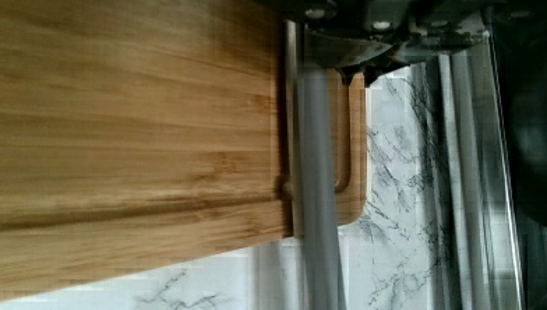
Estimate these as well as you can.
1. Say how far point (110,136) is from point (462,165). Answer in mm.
~253 millimeters
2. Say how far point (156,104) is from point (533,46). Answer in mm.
~296 millimeters
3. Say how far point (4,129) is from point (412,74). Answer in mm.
~281 millimeters
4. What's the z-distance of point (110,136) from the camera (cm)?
~11.4 centimeters
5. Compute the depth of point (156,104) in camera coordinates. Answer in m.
~0.126 meters
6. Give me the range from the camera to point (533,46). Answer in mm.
~309 millimeters
